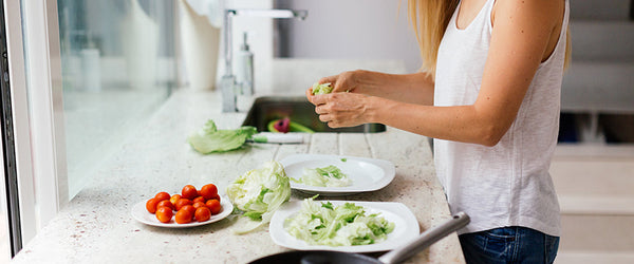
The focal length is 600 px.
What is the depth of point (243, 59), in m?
2.361
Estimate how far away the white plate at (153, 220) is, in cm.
108.6
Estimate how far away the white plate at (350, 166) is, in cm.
141.5
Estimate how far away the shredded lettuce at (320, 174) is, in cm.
128.6
